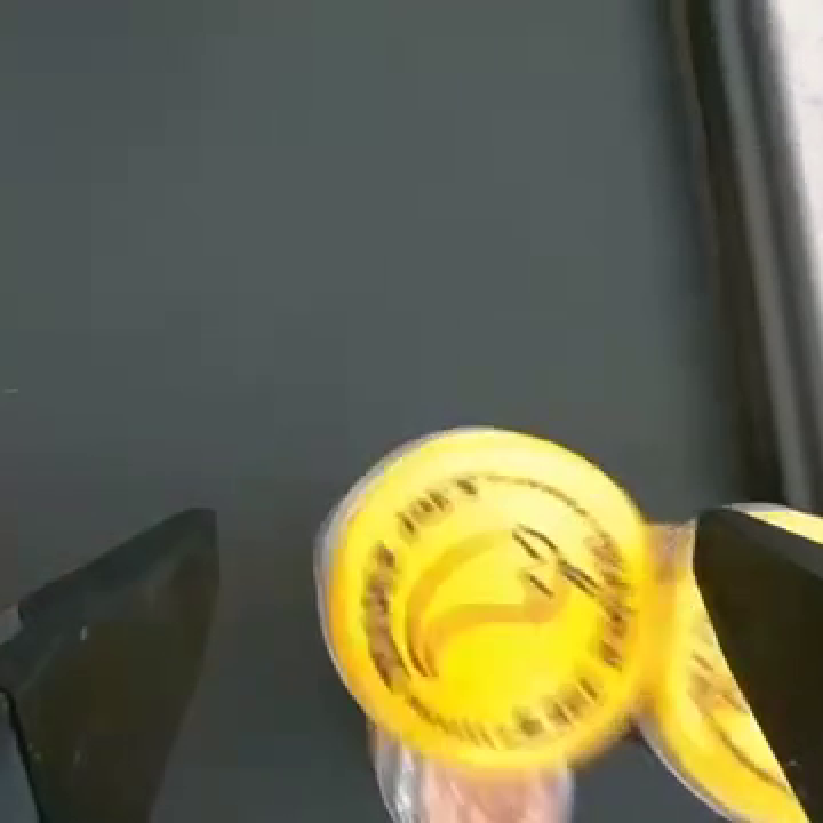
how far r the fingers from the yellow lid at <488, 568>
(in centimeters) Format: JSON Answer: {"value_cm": 0.7}
